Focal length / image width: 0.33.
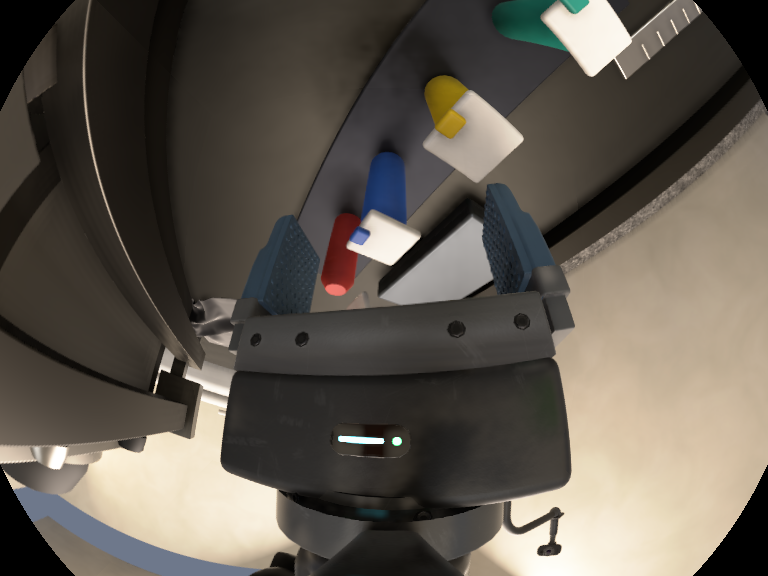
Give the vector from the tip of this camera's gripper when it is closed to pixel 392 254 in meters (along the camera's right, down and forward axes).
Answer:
(0.001, 0.014, 0.012)

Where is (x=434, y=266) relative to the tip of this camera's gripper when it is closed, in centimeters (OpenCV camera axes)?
(4.7, 1.1, 12.4)

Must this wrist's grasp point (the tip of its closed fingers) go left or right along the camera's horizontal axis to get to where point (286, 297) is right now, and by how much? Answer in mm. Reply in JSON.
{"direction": "left", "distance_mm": 48}

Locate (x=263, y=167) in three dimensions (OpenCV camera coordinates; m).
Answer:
(-0.104, -0.104, 0.186)

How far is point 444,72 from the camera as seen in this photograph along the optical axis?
0.372 feet

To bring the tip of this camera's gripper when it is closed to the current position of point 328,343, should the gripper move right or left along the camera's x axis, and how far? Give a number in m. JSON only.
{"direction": "left", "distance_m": 0.019}

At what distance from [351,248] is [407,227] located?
0.108ft

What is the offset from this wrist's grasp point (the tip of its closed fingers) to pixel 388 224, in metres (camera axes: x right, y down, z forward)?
(-0.002, 0.002, -0.006)

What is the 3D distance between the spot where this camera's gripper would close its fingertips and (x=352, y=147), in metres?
0.083

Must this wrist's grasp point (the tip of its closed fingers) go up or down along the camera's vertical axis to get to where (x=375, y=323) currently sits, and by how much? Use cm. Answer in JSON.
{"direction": "down", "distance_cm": 4.2}

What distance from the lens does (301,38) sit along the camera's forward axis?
3.91 inches

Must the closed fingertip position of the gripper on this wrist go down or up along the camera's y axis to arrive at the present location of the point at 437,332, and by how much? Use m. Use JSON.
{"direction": "down", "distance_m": 0.044}

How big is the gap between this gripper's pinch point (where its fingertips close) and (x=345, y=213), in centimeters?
10.2

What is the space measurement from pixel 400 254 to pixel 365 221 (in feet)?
0.096

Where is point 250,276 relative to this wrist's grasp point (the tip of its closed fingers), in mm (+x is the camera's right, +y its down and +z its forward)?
(-62, 28, -27)

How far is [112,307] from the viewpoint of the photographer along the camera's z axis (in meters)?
0.192

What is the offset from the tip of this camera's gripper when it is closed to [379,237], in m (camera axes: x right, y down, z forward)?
(-0.006, 0.007, 0.001)

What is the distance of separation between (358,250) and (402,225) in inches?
1.15

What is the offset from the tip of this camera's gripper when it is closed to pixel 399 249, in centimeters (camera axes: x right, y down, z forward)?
(0.4, 1.2, 0.8)

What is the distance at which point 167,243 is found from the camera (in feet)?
0.764
